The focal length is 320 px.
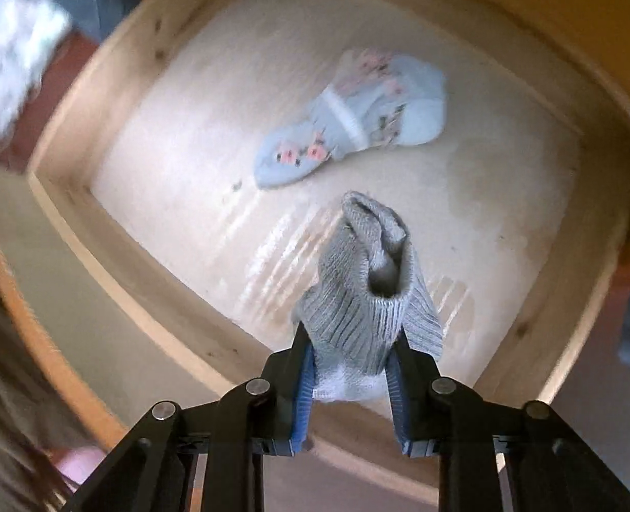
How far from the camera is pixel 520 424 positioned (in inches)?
2.21

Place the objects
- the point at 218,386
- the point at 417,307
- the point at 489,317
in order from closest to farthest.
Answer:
the point at 417,307, the point at 218,386, the point at 489,317

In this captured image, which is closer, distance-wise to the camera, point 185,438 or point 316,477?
point 185,438

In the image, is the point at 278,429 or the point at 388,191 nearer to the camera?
the point at 278,429

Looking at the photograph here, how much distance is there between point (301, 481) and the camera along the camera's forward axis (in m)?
0.233

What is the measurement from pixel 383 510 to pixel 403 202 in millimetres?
280

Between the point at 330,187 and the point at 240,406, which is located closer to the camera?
the point at 240,406

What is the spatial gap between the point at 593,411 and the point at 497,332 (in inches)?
4.83

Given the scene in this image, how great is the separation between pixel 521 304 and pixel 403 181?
0.128 metres

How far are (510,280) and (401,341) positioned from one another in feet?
0.507

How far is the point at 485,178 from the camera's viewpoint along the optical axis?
204 mm

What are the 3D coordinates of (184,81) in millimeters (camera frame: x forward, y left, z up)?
(231, 119, 150)

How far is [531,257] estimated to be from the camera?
19.6 cm

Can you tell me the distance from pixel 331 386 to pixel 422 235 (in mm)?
138

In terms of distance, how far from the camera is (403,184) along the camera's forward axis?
21.2 centimetres

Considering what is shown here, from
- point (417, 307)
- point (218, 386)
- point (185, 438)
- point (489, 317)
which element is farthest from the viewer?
point (489, 317)

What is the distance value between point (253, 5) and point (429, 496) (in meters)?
0.408

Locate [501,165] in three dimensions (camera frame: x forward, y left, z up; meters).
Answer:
(0.202, -0.140, 0.069)

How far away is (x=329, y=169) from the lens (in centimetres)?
21.9

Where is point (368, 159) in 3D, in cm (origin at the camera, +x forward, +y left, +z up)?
(21.6, -3.7, 6.9)

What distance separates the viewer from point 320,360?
0.331 feet

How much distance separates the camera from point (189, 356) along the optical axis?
151mm

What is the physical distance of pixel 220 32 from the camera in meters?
0.230
